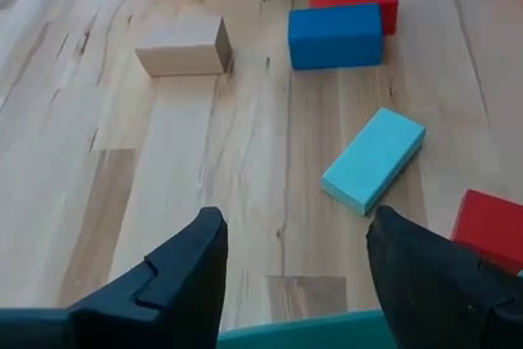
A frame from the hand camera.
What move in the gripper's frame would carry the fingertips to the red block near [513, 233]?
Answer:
The fingertips will meet the red block near [513, 233] after a gripper-frame move of 11 cm right, 4 cm down and 7 cm forward.
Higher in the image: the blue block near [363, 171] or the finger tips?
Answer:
The blue block near [363, 171] is higher in the image.
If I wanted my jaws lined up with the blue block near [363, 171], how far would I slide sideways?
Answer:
The side-to-side move that centers the gripper on the blue block near [363, 171] is 5 cm right.
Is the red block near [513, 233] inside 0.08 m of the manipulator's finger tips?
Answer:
nope
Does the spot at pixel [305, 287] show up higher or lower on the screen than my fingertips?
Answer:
The spot at pixel [305, 287] is lower in the image.
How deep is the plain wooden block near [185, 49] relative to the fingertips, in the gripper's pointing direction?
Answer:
In the pointing direction, the distance still to close between the jaws and the plain wooden block near [185, 49] is 20 cm.
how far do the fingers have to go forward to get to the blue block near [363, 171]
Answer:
Looking down the gripper's axis, the fingertips are behind the blue block near [363, 171] by 11 cm.
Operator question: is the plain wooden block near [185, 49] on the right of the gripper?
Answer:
nope
